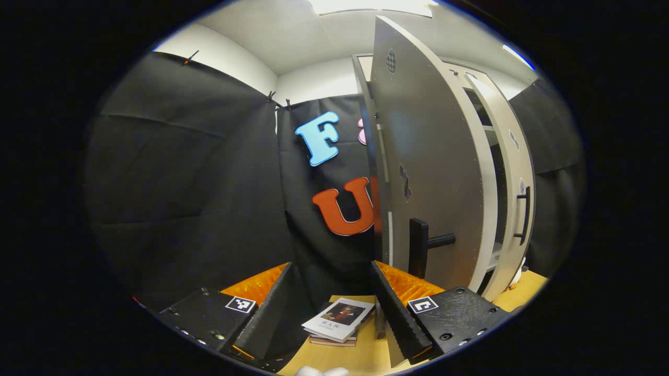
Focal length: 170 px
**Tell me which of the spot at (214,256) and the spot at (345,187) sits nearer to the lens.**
The spot at (214,256).

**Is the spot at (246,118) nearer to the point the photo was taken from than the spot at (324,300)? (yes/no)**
Yes.

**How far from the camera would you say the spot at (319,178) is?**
Approx. 919 mm.

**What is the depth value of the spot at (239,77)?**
Approx. 918 mm.

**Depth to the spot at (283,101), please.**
Approx. 970 mm.

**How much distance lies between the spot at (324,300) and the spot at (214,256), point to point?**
Approx. 788 mm.

